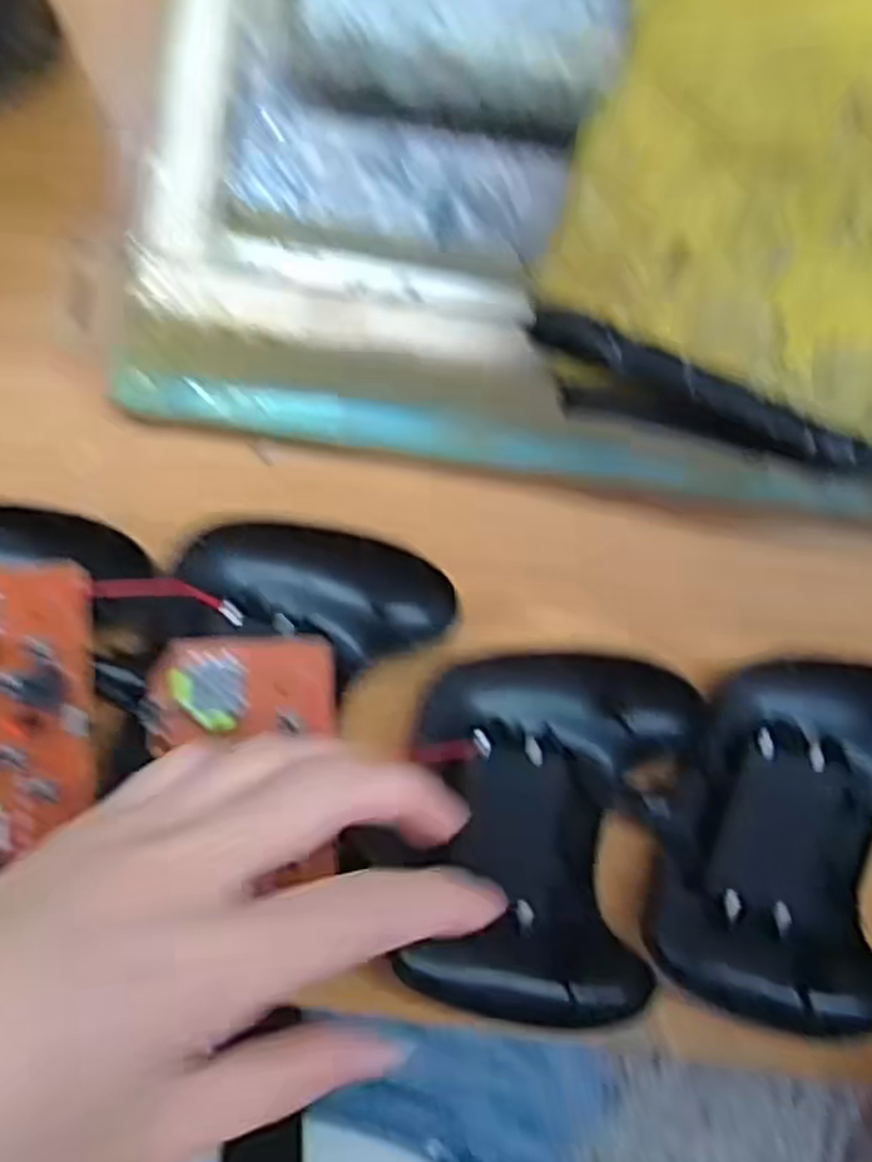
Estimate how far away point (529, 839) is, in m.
0.28
